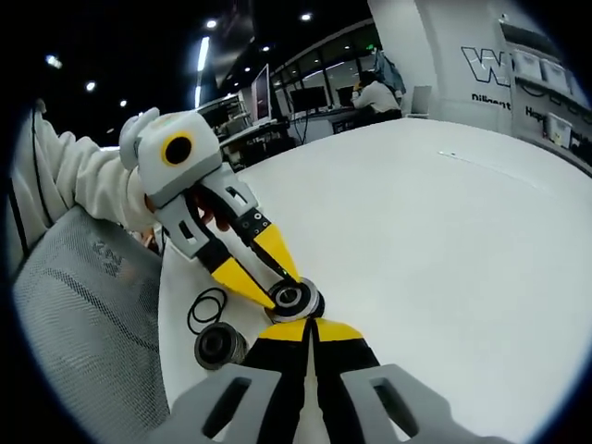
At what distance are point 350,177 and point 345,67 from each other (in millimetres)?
3775

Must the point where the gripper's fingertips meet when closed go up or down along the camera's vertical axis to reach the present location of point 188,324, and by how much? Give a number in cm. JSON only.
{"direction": "down", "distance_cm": 3.5}

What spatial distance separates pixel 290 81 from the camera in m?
3.708

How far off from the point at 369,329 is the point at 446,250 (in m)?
0.104

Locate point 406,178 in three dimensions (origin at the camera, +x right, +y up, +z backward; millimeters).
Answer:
(162, 77, -275)

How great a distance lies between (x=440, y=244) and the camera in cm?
15.4

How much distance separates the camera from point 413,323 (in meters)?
0.108

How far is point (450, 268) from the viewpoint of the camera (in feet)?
0.426

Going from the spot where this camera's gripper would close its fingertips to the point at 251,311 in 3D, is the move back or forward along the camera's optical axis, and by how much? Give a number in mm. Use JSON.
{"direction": "forward", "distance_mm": 30}

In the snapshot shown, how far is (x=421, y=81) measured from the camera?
1453 mm

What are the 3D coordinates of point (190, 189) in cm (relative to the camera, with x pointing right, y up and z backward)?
(-10.8, 3.6, -16.1)

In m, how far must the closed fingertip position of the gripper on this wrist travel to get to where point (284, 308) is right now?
0.019

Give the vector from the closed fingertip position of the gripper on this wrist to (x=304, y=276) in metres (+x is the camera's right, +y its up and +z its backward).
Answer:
(-0.003, 0.018, -0.049)

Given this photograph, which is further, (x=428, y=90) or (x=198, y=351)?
(x=428, y=90)

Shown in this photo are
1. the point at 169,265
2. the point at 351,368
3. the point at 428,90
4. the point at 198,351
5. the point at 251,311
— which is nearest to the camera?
the point at 351,368

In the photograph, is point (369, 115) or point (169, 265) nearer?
point (169, 265)

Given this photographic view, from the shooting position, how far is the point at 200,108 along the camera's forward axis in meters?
3.785

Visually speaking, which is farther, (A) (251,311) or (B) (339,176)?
(B) (339,176)

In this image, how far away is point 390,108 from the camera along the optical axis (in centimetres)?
165.8

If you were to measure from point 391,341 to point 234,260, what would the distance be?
0.122 metres

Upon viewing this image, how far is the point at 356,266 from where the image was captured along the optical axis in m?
0.166

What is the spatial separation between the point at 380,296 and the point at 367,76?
244.6cm

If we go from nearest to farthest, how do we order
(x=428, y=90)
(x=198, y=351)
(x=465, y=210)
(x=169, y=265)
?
(x=198, y=351) → (x=465, y=210) → (x=169, y=265) → (x=428, y=90)

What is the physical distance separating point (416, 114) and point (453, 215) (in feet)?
6.673

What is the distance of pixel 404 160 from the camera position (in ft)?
1.118

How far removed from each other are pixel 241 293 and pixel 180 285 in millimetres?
143

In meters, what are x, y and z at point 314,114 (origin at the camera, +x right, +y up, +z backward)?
(0.141, 1.479, -2.262)
